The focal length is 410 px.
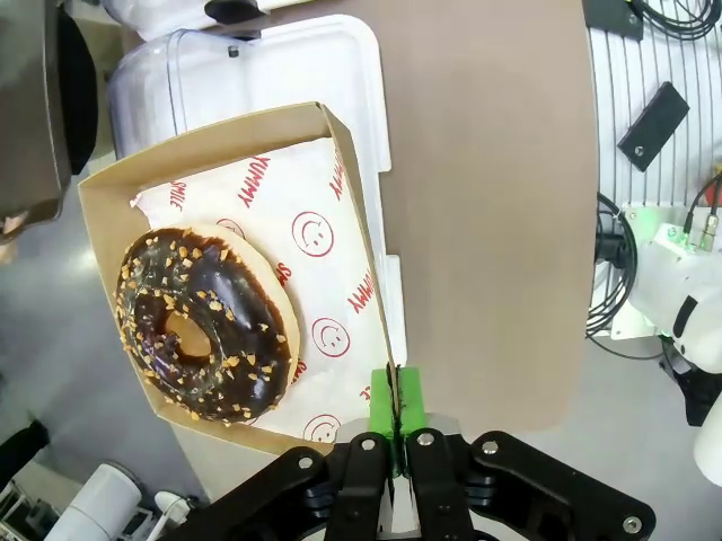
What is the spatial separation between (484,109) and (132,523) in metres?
3.441

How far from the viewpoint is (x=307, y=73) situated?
42.0 cm

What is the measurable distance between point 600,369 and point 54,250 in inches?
104.56

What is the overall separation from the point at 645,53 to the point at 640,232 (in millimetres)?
290

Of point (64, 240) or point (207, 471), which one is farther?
point (207, 471)

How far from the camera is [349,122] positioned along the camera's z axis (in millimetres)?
434

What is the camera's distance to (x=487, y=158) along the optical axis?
17.07 inches

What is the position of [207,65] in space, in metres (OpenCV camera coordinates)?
(-0.186, -0.257, 0.429)

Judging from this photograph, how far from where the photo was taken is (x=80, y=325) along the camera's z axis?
6.286ft

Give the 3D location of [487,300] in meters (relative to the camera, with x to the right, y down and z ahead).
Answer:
(0.161, 0.030, 0.498)

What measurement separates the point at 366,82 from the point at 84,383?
259.3 centimetres

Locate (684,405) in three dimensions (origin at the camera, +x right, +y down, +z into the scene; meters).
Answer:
(1.493, 0.594, 1.388)

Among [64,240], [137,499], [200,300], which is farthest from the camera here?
[137,499]

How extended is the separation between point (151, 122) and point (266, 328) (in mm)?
452

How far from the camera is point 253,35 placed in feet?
1.266

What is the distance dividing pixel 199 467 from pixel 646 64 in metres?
2.668

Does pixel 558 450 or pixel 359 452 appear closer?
pixel 359 452

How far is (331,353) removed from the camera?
0.173 meters

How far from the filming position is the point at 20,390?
94.10 inches

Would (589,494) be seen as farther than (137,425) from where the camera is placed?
No

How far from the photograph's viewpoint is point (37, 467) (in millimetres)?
2874

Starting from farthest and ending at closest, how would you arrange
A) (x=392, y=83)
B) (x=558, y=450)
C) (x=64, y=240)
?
1. (x=64, y=240)
2. (x=558, y=450)
3. (x=392, y=83)

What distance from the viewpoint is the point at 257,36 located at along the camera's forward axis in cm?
38.9
